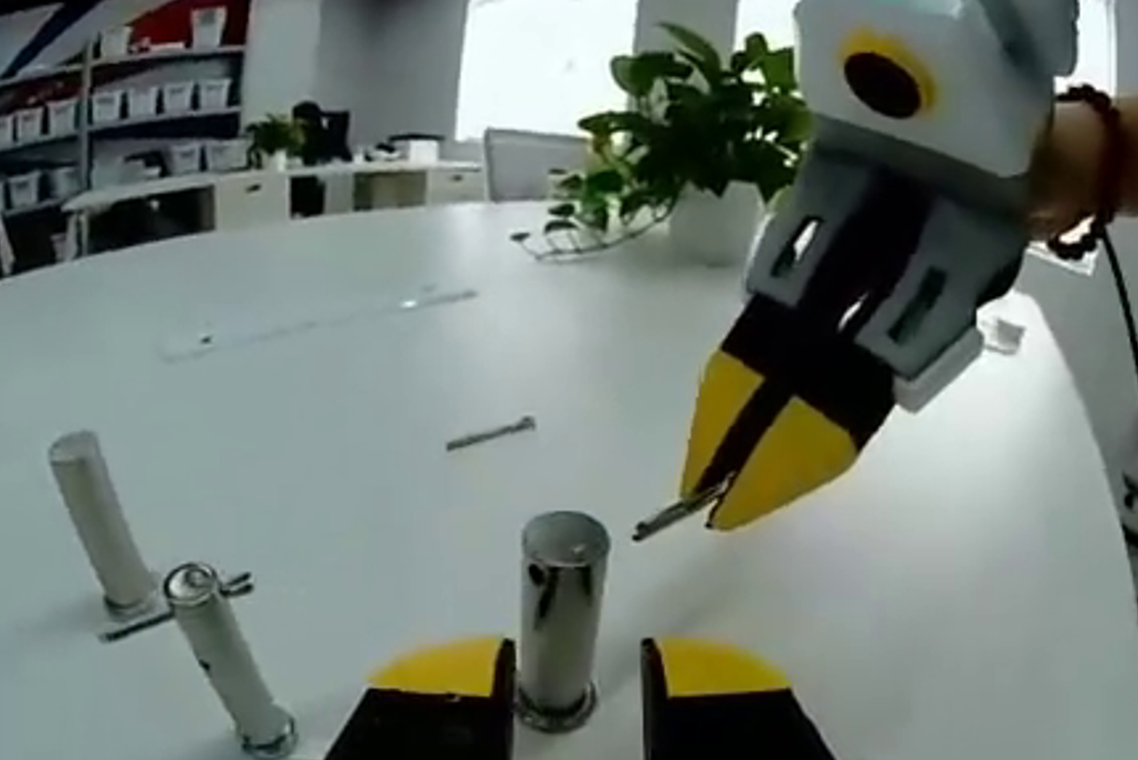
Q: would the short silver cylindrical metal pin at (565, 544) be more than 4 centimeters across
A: nope
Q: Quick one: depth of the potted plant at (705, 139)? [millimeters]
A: around 680 millimeters
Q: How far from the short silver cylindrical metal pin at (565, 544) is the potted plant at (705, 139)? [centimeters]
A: around 69.9 centimeters
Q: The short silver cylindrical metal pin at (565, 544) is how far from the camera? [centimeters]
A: around 12.0 centimeters
